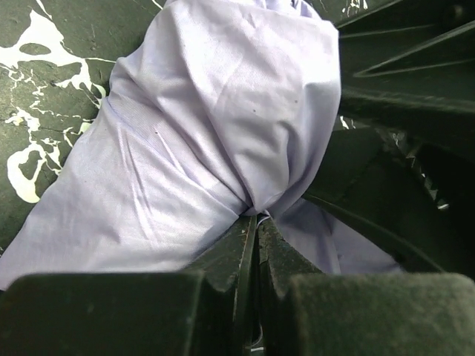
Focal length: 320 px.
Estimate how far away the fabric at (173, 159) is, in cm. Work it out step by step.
Real size ~ 7.1 cm
Edges: (98, 114), (261, 211)
Apparent size = sqrt((261 - 98)**2 + (211 - 114)**2) = 190 px
Depth = focal length * real size / apparent size = 320 * 7.1 / 190 = 12.0 cm
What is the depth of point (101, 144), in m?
0.116
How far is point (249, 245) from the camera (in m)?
0.103
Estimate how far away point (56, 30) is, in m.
0.130
